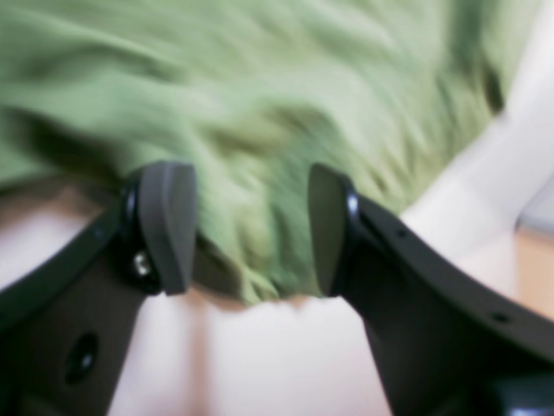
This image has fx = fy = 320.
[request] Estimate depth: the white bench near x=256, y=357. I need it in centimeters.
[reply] The camera is 28.0 centimeters from the white bench near x=256, y=357.
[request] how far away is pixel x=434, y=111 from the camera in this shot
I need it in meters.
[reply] Approximately 0.284 meters.
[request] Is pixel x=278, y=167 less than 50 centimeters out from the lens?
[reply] Yes.
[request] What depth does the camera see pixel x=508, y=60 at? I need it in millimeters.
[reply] Around 309 millimeters.
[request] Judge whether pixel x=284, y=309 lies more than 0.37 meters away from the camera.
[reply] No.
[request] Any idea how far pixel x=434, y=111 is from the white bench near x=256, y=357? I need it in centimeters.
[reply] They're about 26.5 centimeters apart.
